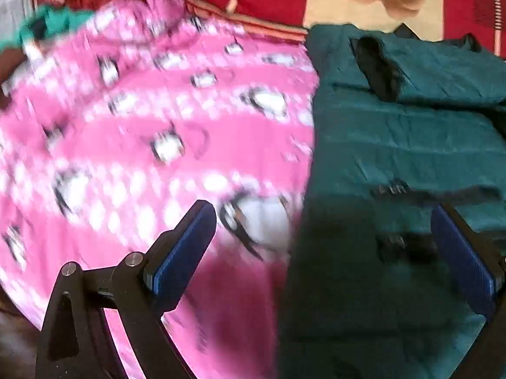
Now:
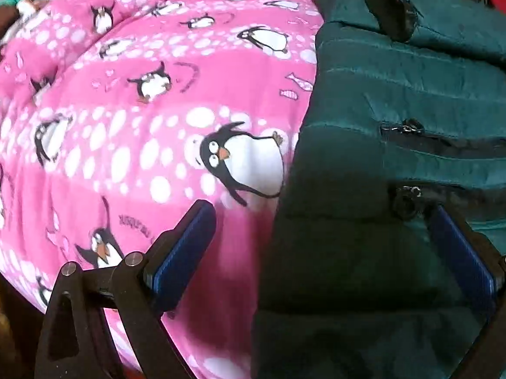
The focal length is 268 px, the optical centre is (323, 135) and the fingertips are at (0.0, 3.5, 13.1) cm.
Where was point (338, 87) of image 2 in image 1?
[333, 154]
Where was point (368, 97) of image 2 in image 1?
[360, 162]
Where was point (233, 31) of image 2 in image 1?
[236, 92]
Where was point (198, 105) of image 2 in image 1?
[211, 170]
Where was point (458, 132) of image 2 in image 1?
[440, 186]
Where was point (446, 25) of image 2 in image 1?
[430, 82]
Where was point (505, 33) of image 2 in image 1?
[486, 81]
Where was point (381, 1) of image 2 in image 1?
[370, 60]
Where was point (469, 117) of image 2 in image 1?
[450, 170]
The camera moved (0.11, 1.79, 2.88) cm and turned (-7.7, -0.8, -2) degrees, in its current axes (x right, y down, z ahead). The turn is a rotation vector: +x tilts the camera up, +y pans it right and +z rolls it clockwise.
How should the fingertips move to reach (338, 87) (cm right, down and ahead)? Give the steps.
Match in image 1: (333, 154)
Lens distortion: small
Without the rotation = (333, 154) rotated by (7.7, 0.8, 2) degrees = (337, 118)
Shift in y = 118 − 87 = 31 px
Pixels from centre = 118 − 135 = -17 px
Depth = (focal length × move down − pixels from centre × move ahead) / shift = (268 × 1.79 − (-17) × 2.88) / 31 = (479.72 − (-48.96)) / 31 = 528.68 / 31 = 17.1 cm
Right of the camera = (x − centre x) × depth / focal length = (338 − 323) × 17.1 / 268 = 1.0 cm
Down from the camera = (y − centre y) × depth / focal length = (87 − 135) × 17.1 / 268 = -3.1 cm
Offset = (right, down, depth) − fingertips = (1.0, -3.1, 17.1) − (0.0, 3.5, 13.1) = (1.0, -6.6, 4.0) cm
Is that point where the fingertips would close? no
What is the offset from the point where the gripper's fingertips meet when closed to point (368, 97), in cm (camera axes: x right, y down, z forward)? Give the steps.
Match in image 1: (360, 162)
Lens distortion: small
Without the rotation = (360, 162) rotated by (7.7, 0.8, 2) degrees = (363, 127)
Shift in y = 127 − 97 = 30 px
Pixels from centre = 127 − 135 = -8 px
Depth = (focal length × move down − pixels from centre × move ahead) / shift = (268 × 1.79 − (-8) × 2.88) / 30 = (479.72 − (-23.04)) / 30 = 502.76 / 30 = 16.8 cm
Right of the camera = (x − centre x) × depth / focal length = (368 − 323) × 16.8 / 268 = 2.8 cm
Down from the camera = (y − centre y) × depth / focal length = (97 − 135) × 16.8 / 268 = -2.4 cm
Offset = (right, down, depth) − fingertips = (2.8, -2.4, 16.8) − (0.0, 3.5, 13.1) = (2.8, -5.9, 3.7) cm
Is that point where the fingertips would close? no
